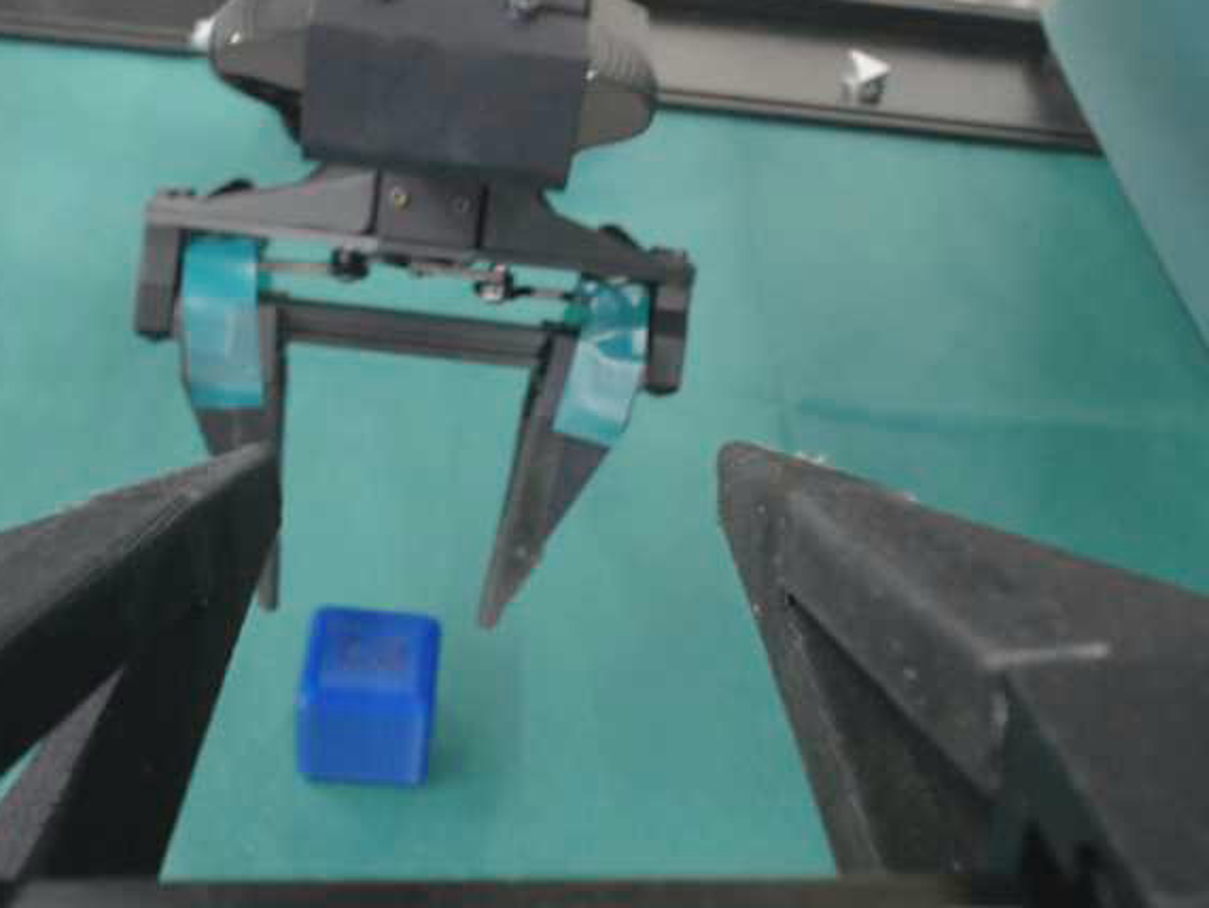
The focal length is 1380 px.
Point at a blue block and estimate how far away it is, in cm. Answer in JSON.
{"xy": [365, 692], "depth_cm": 39.2}
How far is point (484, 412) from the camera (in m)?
0.549
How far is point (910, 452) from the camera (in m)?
0.557
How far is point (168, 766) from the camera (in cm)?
12.8
